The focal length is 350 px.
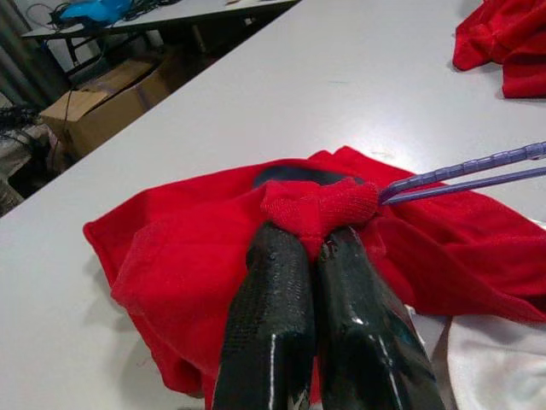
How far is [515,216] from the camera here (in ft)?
0.676

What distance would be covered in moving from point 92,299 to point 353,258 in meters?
0.254

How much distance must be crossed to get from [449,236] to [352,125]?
188 mm

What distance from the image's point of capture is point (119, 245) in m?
0.237

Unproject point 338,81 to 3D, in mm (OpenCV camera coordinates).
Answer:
(77, -156, 439)

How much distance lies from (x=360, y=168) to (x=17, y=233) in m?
0.358

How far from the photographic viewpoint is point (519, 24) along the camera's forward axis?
0.338 meters

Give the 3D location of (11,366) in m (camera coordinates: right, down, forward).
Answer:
(-0.180, 0.109, 0.234)

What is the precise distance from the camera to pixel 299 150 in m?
0.342

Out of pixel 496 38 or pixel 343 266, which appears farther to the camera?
pixel 496 38

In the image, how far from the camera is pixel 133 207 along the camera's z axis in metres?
0.233

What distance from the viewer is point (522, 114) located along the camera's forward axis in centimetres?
29.8

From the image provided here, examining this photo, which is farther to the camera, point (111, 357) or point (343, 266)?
point (111, 357)

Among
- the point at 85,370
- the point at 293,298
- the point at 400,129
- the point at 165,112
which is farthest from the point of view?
the point at 165,112

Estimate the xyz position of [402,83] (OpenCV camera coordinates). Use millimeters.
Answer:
(142, -138, 393)

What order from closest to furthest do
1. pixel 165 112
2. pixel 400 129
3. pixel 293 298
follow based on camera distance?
pixel 293 298, pixel 400 129, pixel 165 112

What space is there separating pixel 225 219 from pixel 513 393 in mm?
143

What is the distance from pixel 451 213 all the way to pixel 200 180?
165mm

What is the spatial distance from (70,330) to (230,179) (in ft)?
0.513

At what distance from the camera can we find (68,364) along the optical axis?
0.224m

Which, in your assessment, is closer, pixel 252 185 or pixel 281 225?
pixel 281 225

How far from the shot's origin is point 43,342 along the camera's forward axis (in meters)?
0.242

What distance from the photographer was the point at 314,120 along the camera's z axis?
1.252ft
